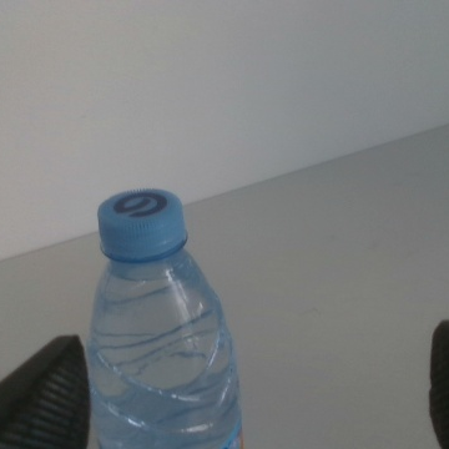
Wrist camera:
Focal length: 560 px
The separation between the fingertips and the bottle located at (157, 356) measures 109 millimetres.
